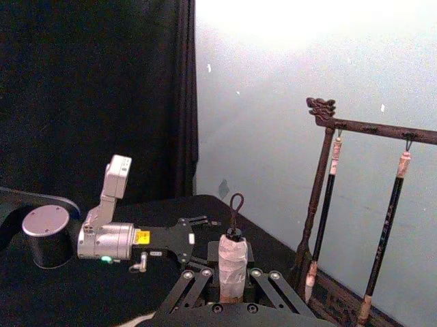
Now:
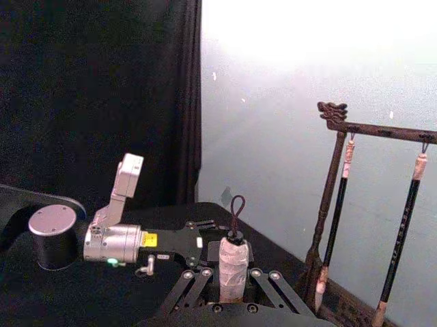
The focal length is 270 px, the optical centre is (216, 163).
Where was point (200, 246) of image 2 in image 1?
[192, 242]
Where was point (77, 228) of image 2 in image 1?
[70, 228]
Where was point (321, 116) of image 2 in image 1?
[310, 112]
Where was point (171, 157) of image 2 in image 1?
[168, 151]
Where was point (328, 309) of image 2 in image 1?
[317, 301]
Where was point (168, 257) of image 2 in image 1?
[160, 253]
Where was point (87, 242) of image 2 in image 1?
[80, 241]
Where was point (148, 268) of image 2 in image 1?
[141, 264]
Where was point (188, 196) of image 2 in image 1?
[186, 188]
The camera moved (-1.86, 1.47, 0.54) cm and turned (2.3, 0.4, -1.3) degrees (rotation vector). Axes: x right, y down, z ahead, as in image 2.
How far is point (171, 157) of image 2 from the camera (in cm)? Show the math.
In image 1: (168, 151)
Lens distortion: small
Corrected for the turn = (168, 151) rotated by (-2.3, -0.4, 1.3) degrees = (166, 161)
Parallax in x = 166 - 171 = -5 px, too small to triangulate
Depth ≈ 104.5 cm
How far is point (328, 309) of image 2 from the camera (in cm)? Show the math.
In image 1: (317, 301)
Lens distortion: small
Corrected for the turn = (317, 301) rotated by (-2.3, -0.4, 1.3) degrees = (314, 317)
Parallax in x = 314 - 328 = -14 px
Pixels from centre = 314 - 216 = 98 px
Depth = (focal length × move right - pixels from centre × move ahead) / parallax = (270 × (-1.86) - 98 × 0.54) / (-14) = (-502.2 - 52.92) / (-14) = -555.12 / (-14) = 39.7 cm
